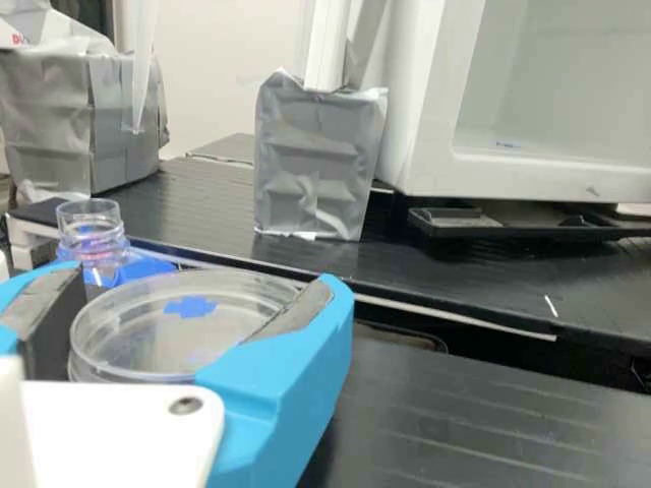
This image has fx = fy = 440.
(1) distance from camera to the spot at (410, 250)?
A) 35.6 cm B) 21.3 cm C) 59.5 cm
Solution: A) 35.6 cm
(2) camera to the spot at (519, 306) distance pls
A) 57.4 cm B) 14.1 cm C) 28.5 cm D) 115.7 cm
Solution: C) 28.5 cm
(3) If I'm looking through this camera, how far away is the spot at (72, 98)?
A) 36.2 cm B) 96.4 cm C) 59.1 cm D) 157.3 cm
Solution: A) 36.2 cm
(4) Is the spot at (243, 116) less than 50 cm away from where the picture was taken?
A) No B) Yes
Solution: A) No
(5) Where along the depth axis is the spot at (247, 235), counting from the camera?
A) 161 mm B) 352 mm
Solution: B) 352 mm
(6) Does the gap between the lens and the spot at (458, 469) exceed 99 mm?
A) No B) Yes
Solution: B) Yes
